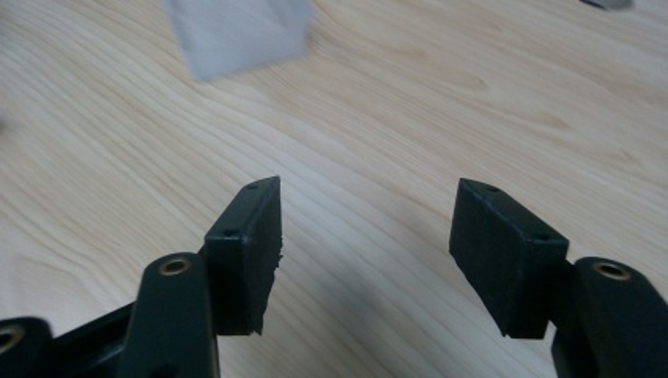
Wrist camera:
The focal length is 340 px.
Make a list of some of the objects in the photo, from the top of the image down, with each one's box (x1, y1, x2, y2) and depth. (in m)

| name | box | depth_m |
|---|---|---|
| gray cloth | [164, 0, 314, 80] | 0.215 |
| dark metal object | [451, 180, 668, 378] | 0.066 |

